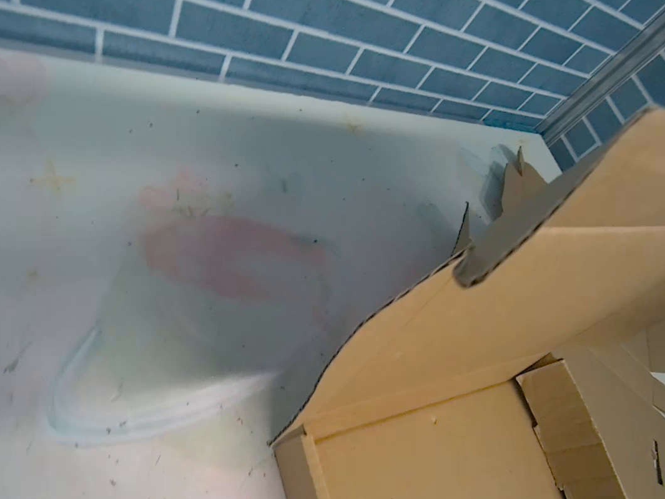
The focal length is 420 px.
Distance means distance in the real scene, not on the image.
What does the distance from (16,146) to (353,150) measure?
327 millimetres

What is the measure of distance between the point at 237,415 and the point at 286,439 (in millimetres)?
43

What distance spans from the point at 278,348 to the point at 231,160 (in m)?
0.178

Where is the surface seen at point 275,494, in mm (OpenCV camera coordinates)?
(-39, 158, 266)

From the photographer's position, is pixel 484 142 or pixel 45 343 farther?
pixel 484 142

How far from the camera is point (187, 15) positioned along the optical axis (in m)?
0.425

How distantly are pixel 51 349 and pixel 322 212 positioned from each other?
0.871ft

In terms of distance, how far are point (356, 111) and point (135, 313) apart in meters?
0.374

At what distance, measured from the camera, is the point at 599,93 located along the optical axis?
816 millimetres

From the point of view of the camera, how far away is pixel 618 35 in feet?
2.432

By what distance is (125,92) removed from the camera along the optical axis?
38.2 cm

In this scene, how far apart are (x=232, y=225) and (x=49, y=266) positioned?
0.470 ft

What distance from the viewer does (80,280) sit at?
276 millimetres

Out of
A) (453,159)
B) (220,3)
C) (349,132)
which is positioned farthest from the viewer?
(453,159)

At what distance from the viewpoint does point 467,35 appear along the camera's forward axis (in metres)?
0.601

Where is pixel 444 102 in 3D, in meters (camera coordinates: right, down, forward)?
(0.166, -0.199, 0.700)

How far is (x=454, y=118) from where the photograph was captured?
0.681 meters

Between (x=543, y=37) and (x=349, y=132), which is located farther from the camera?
(x=543, y=37)

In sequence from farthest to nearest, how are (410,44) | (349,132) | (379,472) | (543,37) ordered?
(543,37), (410,44), (349,132), (379,472)

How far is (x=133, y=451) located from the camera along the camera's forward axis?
0.775 feet

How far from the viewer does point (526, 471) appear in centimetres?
39.4

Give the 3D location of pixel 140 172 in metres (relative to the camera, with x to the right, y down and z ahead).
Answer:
(-0.159, -0.057, 0.347)

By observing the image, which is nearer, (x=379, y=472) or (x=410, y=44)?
(x=379, y=472)
